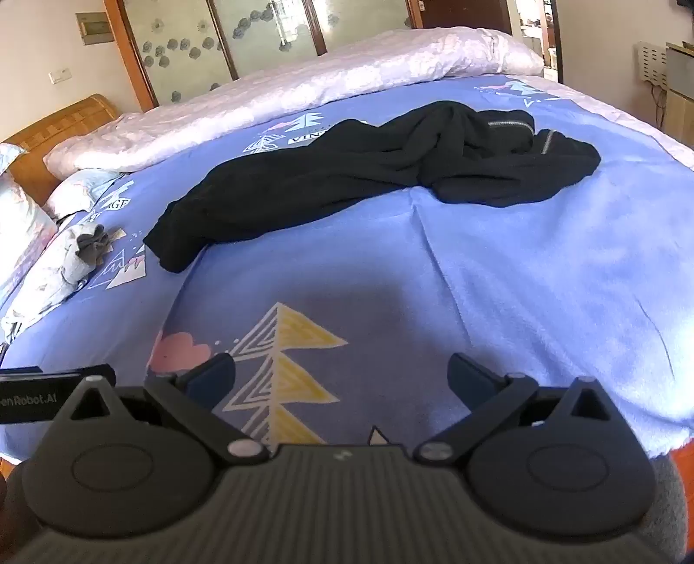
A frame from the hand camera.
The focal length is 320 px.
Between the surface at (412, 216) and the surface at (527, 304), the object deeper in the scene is the surface at (412, 216).
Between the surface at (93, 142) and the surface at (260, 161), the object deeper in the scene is the surface at (93, 142).
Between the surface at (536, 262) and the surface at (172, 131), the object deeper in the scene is the surface at (172, 131).
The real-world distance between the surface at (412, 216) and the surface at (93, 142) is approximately 1.389 m.
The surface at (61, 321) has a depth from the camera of 0.345 m.
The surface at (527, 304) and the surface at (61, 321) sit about 0.560 m from each other.
